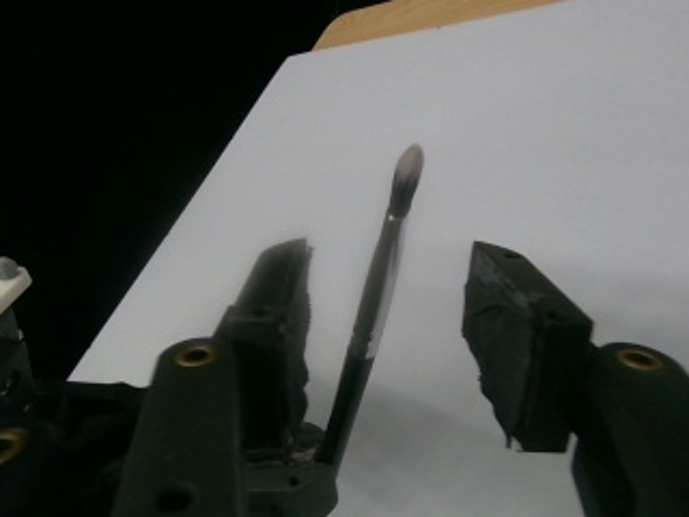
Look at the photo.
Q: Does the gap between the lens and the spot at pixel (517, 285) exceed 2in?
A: Yes
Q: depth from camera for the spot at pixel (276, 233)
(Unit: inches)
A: 14.6
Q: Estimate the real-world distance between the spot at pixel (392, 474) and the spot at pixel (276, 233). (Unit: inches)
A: 8.1
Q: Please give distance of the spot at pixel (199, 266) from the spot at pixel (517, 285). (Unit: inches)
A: 14.0
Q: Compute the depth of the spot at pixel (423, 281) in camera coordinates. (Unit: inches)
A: 10.8
